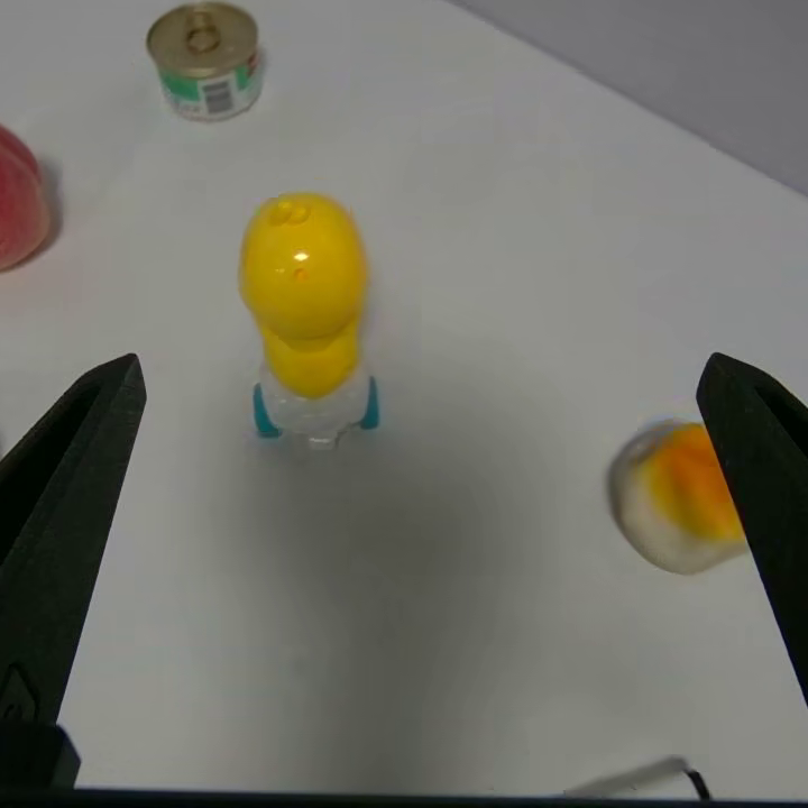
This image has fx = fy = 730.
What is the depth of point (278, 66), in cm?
47.5
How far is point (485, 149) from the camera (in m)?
0.440
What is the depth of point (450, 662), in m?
0.301
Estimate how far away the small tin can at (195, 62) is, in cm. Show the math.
Real size ~ 6.0 cm
Edges: (156, 65), (257, 58)
Size in pixels = sqrt((257 - 156)**2 + (65 - 58)**2) = 101 px
Distance from the camera = focal length * real size / size in pixels = 730 * 6.0 / 101 = 43.4 cm
